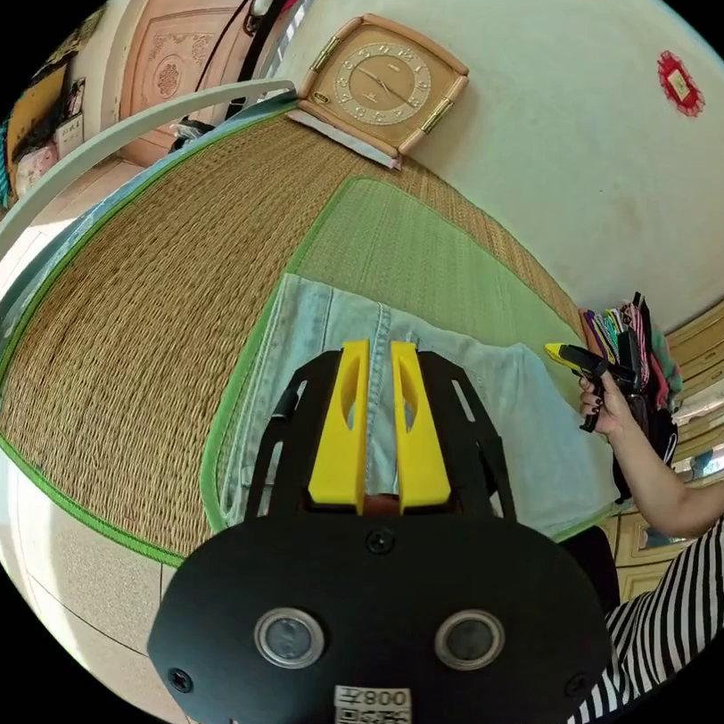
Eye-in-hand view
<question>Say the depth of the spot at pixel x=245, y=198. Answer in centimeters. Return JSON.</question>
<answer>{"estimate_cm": 36.6}</answer>
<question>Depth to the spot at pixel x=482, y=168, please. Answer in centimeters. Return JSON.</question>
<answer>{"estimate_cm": 68.8}</answer>
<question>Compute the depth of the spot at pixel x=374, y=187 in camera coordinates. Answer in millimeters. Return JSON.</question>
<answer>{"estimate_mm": 548}</answer>
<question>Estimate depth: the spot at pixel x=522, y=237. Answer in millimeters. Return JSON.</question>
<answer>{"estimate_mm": 882}</answer>
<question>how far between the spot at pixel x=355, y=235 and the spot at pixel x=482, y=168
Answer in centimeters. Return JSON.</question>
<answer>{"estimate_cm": 69.9}</answer>
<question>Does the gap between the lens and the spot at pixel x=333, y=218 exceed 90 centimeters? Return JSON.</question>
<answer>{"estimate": false}</answer>
